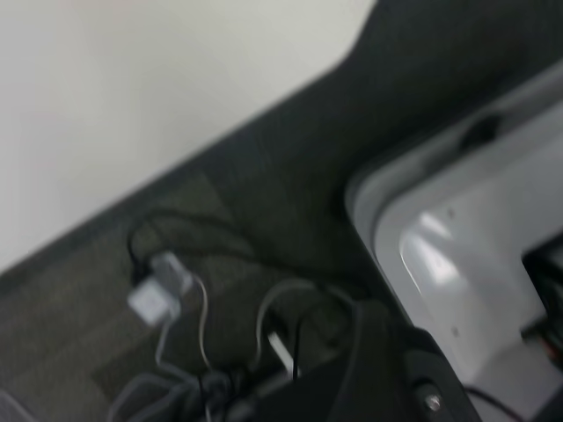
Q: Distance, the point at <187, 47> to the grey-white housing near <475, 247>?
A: That's roughly 532 mm.
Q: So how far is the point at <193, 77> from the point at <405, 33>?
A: Looks like 1053 mm.
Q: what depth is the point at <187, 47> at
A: Roughly 442 mm from the viewpoint.
